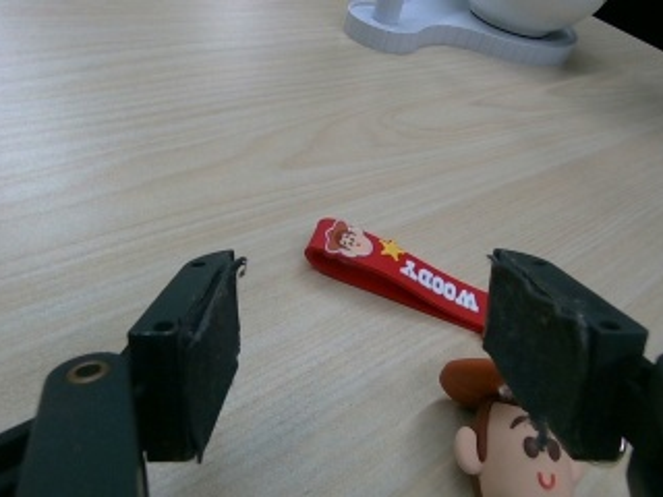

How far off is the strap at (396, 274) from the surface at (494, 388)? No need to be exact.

roughly 5 centimeters

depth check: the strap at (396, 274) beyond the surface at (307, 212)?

no

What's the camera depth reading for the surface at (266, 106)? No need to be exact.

roughly 24 centimeters

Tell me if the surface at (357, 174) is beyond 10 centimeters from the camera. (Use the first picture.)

yes

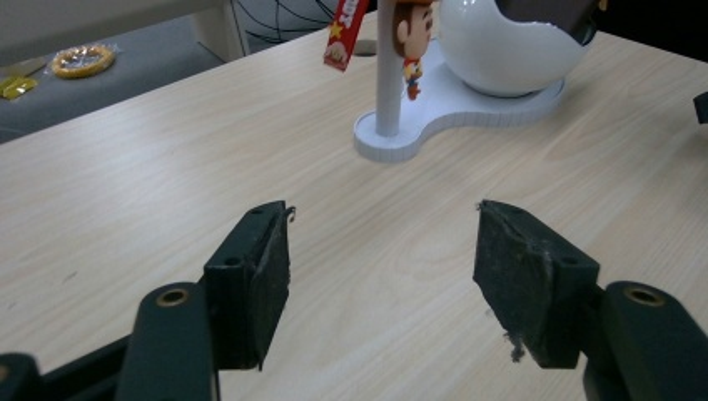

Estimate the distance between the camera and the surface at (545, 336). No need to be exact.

roughly 7 centimeters

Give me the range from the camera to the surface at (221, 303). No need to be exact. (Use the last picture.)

roughly 7 centimeters

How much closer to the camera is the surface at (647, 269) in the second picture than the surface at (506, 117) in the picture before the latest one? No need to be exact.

7 centimeters

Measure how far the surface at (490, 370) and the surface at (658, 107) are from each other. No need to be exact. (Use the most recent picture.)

roughly 32 centimeters

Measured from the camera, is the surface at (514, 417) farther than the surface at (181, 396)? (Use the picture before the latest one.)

yes

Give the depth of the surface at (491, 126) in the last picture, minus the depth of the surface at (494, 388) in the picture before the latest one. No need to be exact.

21 centimeters

